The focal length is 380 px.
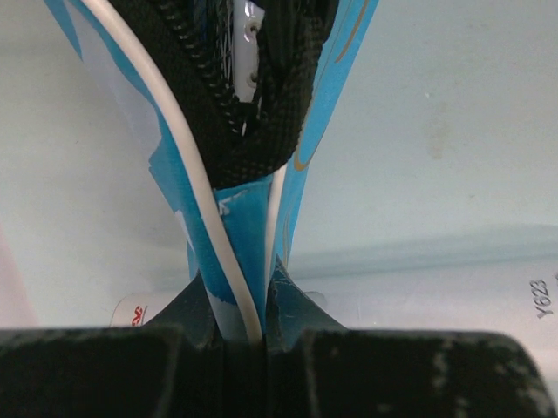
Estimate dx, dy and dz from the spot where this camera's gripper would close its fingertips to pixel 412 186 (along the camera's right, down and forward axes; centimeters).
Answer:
(10.0, -3.3, 10.3)

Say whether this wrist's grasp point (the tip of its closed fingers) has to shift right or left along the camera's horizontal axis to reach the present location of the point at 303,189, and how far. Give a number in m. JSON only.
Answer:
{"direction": "right", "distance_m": 0.030}

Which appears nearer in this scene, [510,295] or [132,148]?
[510,295]

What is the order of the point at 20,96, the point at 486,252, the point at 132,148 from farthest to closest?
the point at 20,96 → the point at 132,148 → the point at 486,252

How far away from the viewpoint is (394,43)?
223mm

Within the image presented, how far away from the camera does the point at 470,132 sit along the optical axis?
8.91 inches

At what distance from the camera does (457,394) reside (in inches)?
1.26

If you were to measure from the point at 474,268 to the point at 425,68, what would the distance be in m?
0.12

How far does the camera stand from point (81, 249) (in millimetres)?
433

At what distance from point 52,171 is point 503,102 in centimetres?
41.9

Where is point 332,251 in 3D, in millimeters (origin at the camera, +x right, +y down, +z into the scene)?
(41, 33, 294)

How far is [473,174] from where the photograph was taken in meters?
0.23

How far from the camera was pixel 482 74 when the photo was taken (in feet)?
0.70

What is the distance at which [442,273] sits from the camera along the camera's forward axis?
241 mm

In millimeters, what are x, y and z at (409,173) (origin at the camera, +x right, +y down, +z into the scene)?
(84, -23, 249)

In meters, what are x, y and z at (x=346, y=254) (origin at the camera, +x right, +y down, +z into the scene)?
(0.051, 0.035, 0.291)

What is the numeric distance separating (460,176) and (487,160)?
0.055 feet

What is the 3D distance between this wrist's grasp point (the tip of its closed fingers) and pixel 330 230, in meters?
0.15

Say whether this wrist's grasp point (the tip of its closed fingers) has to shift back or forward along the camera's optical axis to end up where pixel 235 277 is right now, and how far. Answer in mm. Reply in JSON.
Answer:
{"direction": "back", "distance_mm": 66}

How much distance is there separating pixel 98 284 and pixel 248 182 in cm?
43.9

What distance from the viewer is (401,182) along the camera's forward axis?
25.3cm

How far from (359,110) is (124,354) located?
236 mm

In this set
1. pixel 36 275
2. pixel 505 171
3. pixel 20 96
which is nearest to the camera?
pixel 505 171

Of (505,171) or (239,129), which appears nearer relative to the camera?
(239,129)

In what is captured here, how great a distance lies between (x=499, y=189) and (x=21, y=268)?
592 millimetres

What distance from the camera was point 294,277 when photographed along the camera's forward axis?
1.046 feet

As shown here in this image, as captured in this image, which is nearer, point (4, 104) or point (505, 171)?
point (505, 171)
